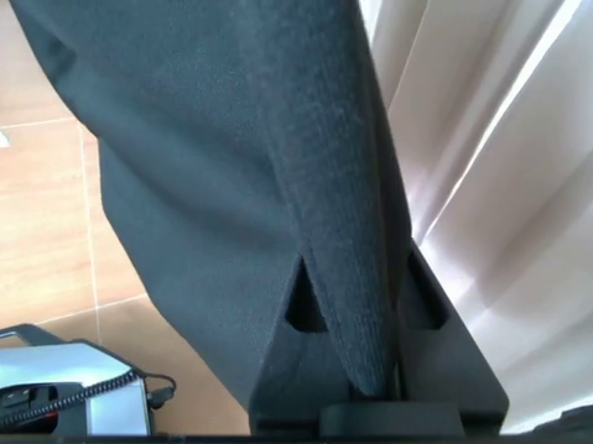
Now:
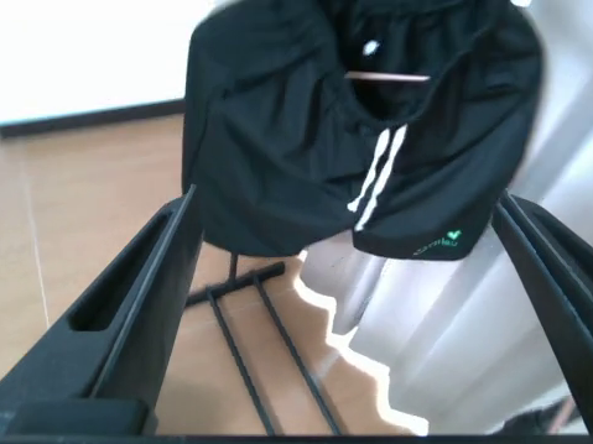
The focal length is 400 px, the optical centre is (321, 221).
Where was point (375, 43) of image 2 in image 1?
out of view
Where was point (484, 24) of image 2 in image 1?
out of view
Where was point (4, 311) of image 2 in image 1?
[53, 239]
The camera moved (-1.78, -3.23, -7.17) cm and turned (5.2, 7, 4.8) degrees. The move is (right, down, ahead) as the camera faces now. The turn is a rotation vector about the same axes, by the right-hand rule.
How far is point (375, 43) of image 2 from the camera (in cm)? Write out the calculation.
Match in image 1: out of view, so can't triangulate
Depth by eye ~ 47.5 cm
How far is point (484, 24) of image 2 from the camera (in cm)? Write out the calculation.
Match in image 1: out of view, so can't triangulate
Depth by eye ~ 41.7 cm
